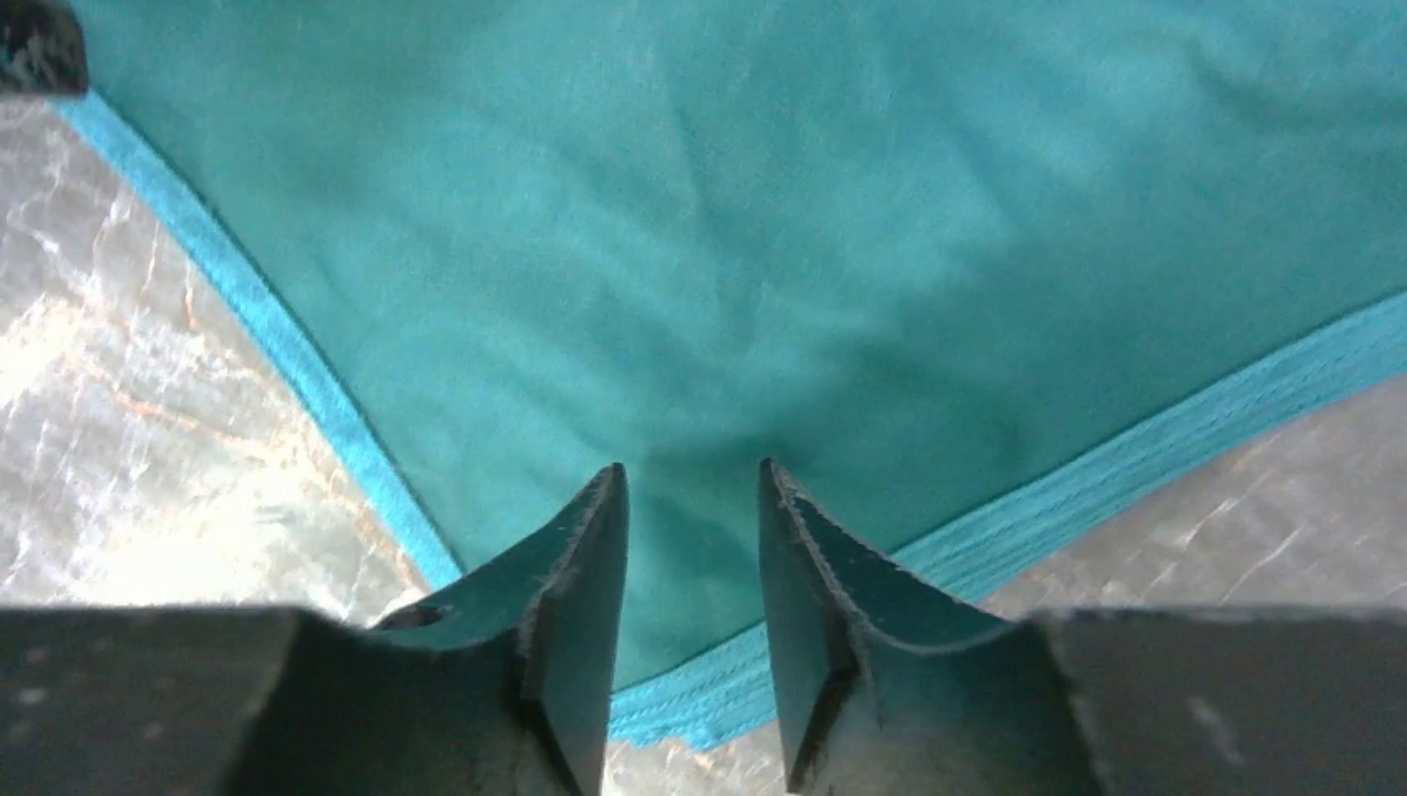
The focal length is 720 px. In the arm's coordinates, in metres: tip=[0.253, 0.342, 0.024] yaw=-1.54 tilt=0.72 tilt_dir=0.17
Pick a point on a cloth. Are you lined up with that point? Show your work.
Cloth: pixel (929, 247)
Going straight down, the gripper lands at: (699, 464)
Error right in the image ≈ 0.048 m
Error up in the image ≈ 0.048 m
Image right, in the arm's axes = (cos(yaw), sin(yaw)) = (cos(-1.54), sin(-1.54)) = (0.031, -1.000)
Image up, in the arm's axes = (-sin(yaw), cos(yaw)) = (1.000, 0.031)
Move = error right · image right + error up · image up = 0.048 · (0.031, -1.000) + 0.048 · (1.000, 0.031) = (0.049, -0.047) m
Goal = tip + move = (0.253, 0.342) + (0.049, -0.047) = (0.302, 0.295) m
Distance to move = √(0.049² + (-0.047)²) = 0.068 m
Lined up (within 0.02 m)? 0.068 ≥ 0.02, so no
